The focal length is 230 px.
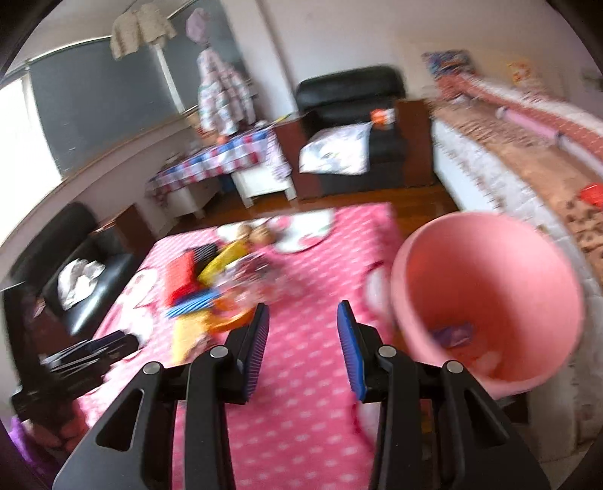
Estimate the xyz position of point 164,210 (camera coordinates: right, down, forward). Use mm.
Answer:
(-1300, -361, 1881)

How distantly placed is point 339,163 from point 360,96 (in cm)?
68.6

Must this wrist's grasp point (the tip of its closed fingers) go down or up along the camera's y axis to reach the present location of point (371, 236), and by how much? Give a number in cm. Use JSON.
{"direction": "up", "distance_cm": 5.2}

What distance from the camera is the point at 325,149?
4.054 ft

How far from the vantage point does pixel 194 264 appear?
33.8 centimetres

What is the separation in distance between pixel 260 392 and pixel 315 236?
0.231 m

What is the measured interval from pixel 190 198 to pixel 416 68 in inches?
82.69

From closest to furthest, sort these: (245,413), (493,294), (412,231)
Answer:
(245,413) < (493,294) < (412,231)

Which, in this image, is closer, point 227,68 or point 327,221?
point 327,221

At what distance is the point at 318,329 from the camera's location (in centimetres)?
22.8

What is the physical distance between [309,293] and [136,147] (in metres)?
2.173

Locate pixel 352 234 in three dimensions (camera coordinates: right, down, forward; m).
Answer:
(0.069, -0.020, 0.321)

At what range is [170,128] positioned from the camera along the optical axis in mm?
1867

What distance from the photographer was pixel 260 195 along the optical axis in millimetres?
1809

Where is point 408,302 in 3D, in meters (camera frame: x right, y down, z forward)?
(0.089, 0.045, 0.178)

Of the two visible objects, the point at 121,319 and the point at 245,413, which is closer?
the point at 245,413

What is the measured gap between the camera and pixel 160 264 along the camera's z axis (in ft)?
1.433

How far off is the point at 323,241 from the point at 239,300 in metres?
0.153

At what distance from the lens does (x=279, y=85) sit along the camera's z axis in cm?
156.5

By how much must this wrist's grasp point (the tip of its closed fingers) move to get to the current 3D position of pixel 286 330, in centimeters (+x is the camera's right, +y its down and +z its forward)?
(-1.8, 5.2, 11.0)

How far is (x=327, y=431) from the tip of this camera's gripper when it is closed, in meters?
0.110

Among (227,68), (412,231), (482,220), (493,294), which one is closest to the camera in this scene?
(482,220)

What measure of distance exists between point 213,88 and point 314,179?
3.445 feet

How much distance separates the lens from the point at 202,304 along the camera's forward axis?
27.6cm

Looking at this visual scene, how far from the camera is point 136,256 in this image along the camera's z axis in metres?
0.952

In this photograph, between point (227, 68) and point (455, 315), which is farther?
point (227, 68)

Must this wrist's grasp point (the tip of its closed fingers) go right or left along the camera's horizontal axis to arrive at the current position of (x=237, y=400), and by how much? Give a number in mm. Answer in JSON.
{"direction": "left", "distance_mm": 22}
